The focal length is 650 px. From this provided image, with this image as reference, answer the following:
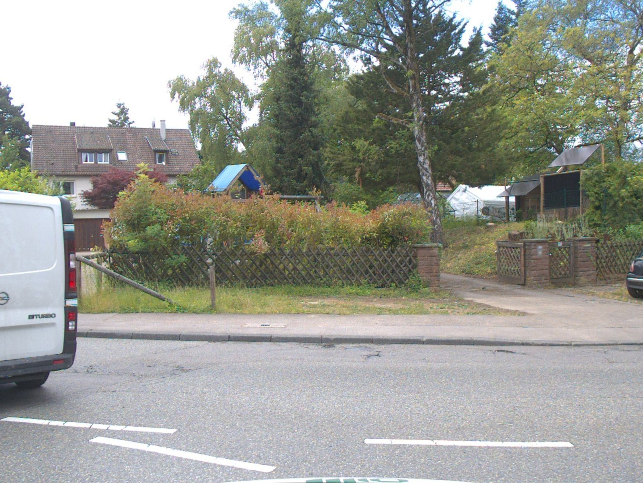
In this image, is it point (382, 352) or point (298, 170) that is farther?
point (298, 170)

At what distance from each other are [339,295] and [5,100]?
67.9 m

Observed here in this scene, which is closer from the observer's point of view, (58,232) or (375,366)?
(58,232)

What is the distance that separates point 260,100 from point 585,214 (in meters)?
24.9

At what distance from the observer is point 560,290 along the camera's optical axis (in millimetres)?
16492

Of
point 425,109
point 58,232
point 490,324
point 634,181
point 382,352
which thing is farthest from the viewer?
point 425,109

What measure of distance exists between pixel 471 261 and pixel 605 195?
551 centimetres

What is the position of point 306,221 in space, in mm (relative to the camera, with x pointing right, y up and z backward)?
(-385, 467, -15941)

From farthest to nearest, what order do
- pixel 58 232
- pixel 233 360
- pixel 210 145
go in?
pixel 210 145 > pixel 233 360 > pixel 58 232

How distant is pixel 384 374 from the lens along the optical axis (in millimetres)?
7588

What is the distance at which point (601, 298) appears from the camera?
49.6 feet

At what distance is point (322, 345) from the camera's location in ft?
32.1

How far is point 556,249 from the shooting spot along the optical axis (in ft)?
57.9

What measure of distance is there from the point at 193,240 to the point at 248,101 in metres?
27.0

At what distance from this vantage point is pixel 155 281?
48.7ft

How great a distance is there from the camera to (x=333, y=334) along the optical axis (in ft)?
33.7

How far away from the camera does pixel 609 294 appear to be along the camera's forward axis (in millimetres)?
16042

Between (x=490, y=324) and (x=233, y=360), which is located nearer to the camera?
(x=233, y=360)

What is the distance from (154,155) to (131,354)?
176 ft

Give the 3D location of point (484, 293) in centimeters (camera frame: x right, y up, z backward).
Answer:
(402, -122, -1602)

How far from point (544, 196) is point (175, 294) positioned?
16735 mm

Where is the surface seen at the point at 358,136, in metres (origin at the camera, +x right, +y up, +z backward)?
(1.53, 4.09, -26.60)

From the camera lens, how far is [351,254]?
15694 millimetres
